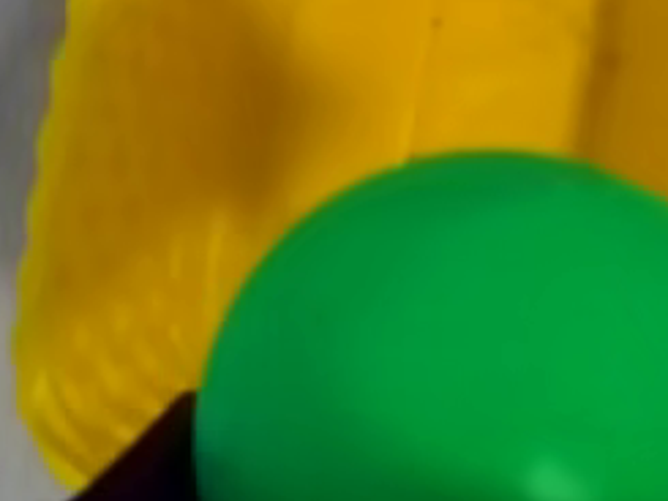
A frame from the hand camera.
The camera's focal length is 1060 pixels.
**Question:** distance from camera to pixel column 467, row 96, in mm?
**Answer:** 355 millimetres

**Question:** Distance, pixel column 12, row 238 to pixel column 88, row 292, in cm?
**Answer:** 10.9 centimetres

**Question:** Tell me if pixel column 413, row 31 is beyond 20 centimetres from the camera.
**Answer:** yes

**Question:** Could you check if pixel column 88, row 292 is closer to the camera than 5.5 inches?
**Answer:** no

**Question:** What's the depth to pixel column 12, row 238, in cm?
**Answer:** 37.1 centimetres

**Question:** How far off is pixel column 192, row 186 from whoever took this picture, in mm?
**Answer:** 342 millimetres

